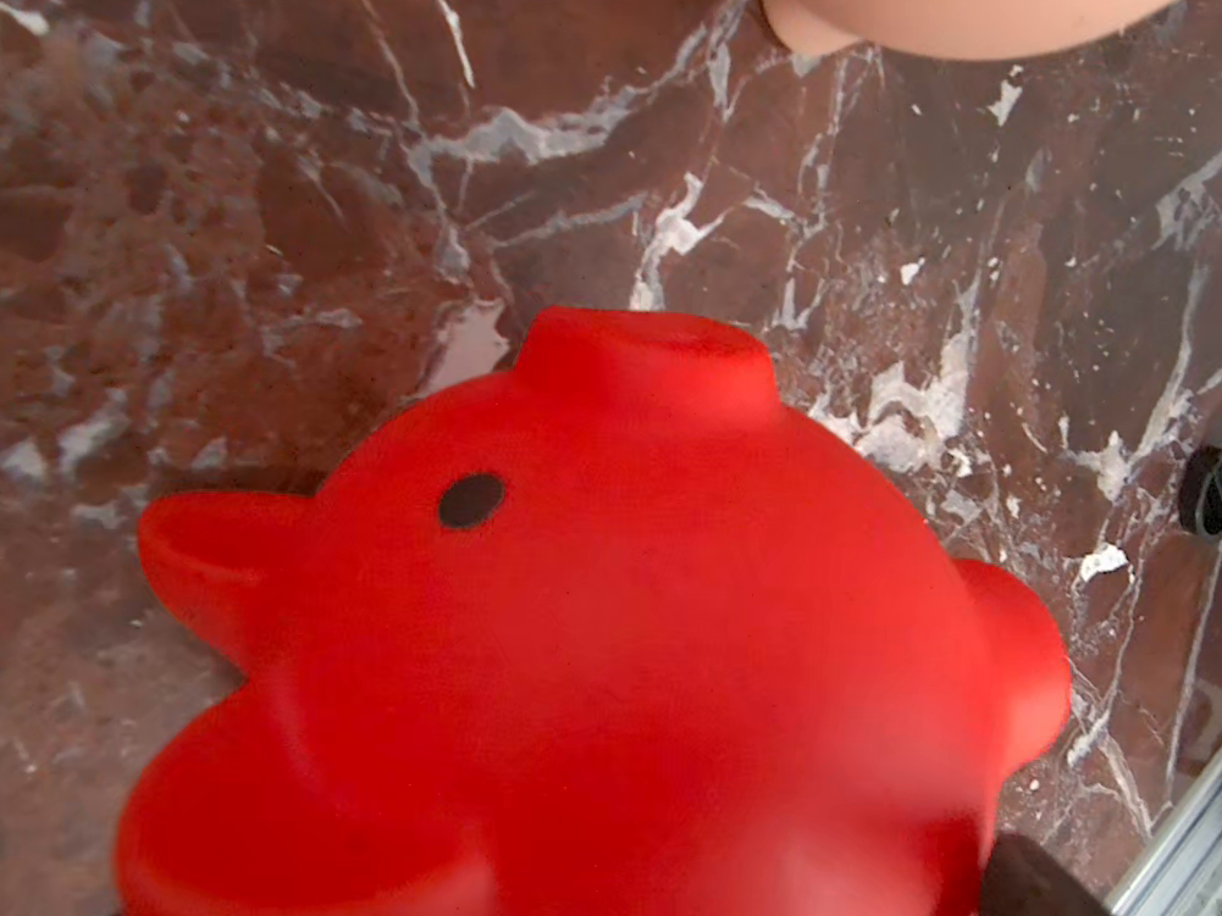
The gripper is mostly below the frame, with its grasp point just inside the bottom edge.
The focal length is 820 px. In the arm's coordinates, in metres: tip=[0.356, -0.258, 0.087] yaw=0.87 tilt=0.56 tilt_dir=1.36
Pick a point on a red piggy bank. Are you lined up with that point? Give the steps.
Red piggy bank: at (565, 834)
Going straight down, the gripper lands at: (605, 881)
Offset right in the image ≈ -0.014 m
Offset up in the image ≈ 0.022 m
Image right, in the arm's axes = (cos(yaw), sin(yaw)) = (cos(0.87), sin(0.87)) = (0.645, 0.764)
Image up, in the arm's axes = (-sin(yaw), cos(yaw)) = (-0.764, 0.645)
Move = offset right · image right + offset up · image up = -0.014 · (0.645, 0.764) + 0.022 · (-0.764, 0.645) = (-0.026, 0.003) m
Goal = tip + move = (0.356, -0.258) + (-0.026, 0.003) = (0.330, -0.255) m
Length of the move = √((-0.026)² + 0.003²) = 0.026 m
Lined up (within 0.02 m)? 0.026 ≥ 0.02, so no
